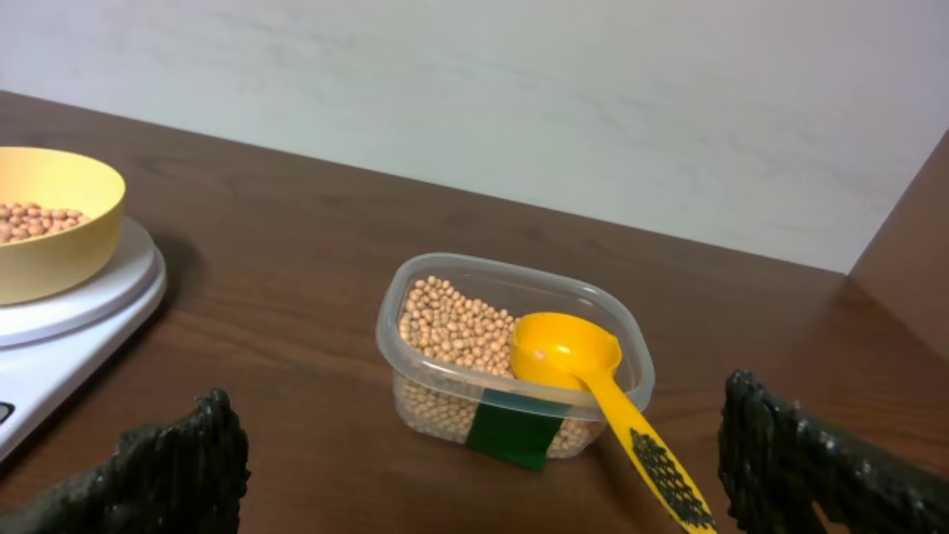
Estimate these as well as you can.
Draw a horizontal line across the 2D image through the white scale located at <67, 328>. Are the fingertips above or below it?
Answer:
The fingertips appear below the white scale located at <67, 328> in the 2D image.
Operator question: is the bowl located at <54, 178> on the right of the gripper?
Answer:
no
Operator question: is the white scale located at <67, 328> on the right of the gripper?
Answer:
no
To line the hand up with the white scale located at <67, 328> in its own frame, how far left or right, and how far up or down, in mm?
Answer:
The alignment correction needed for the white scale located at <67, 328> in the tool frame is 223 millimetres to the left and 70 millimetres down.
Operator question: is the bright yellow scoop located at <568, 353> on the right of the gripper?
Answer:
yes
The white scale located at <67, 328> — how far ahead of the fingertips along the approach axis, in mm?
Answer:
About 151 millimetres, forward only.
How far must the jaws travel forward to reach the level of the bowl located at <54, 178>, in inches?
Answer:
Around 9.0 inches to go.
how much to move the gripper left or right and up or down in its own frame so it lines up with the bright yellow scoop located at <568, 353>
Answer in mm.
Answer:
It's 57 millimetres to the right and 95 millimetres down in the gripper's frame.
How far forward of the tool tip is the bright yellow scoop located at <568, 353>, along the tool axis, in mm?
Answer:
Approximately 166 millimetres.
